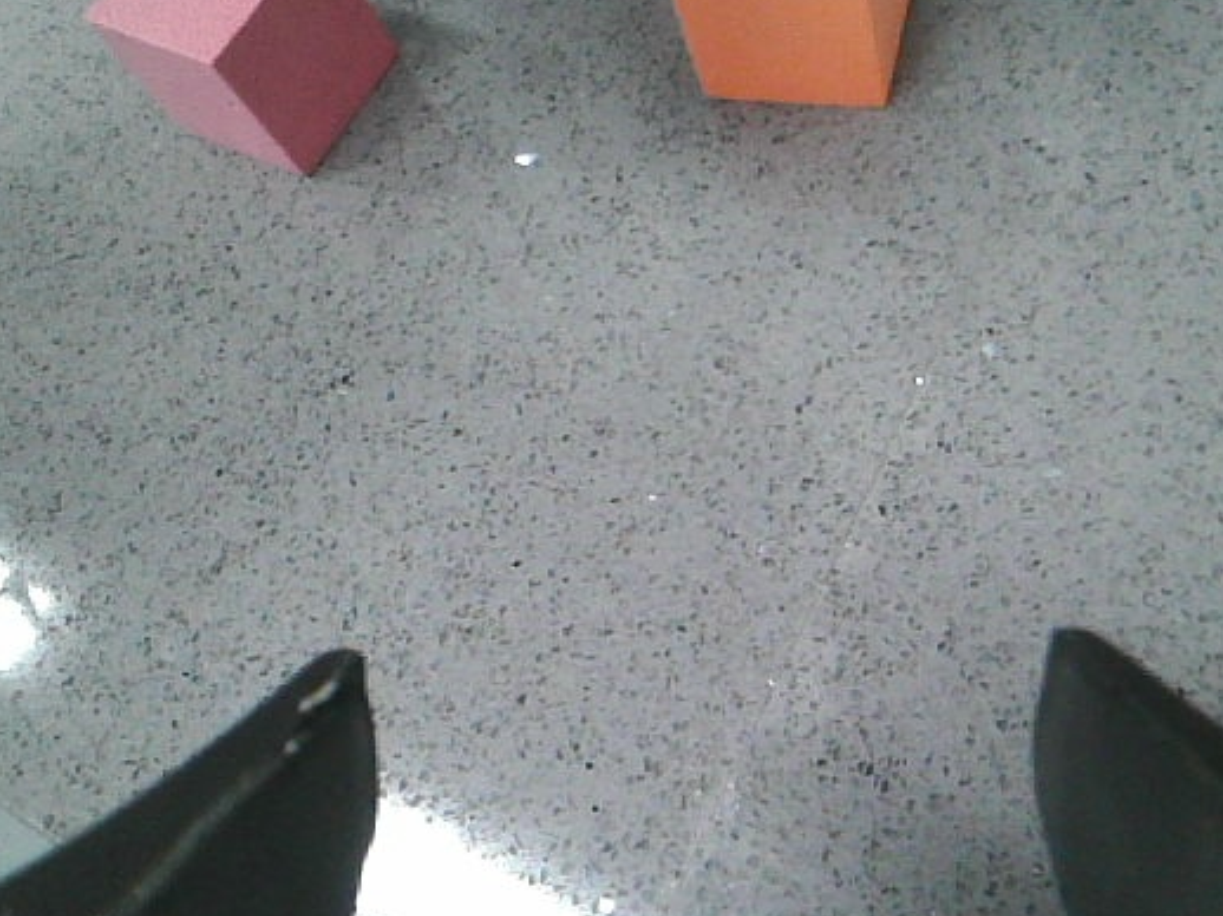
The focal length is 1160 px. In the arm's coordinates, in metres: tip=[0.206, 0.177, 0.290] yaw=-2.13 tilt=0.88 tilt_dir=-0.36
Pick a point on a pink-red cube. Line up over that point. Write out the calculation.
Pink-red cube: at (239, 17)
Where the gripper would land: (911, 904)
Offset right in the image ~ -0.173 m
Offset up in the image ~ 0.252 m
Image right, in the arm's axes = (cos(yaw), sin(yaw)) = (cos(-2.13), sin(-2.13)) = (-0.531, -0.848)
Image up, in the arm's axes = (-sin(yaw), cos(yaw)) = (0.848, -0.531)
Move = offset right * image right + offset up * image up = -0.173 * (-0.531, -0.848) + 0.252 * (0.848, -0.531) = (0.306, 0.013) m
New position = tip + move = (0.206, 0.177) + (0.306, 0.013) = (0.512, 0.190) m
Length of the move = sqrt(0.306**2 + 0.013**2) = 0.306 m
Lined up to begin with (within 0.02 m)? 0.306 >= 0.02, so no
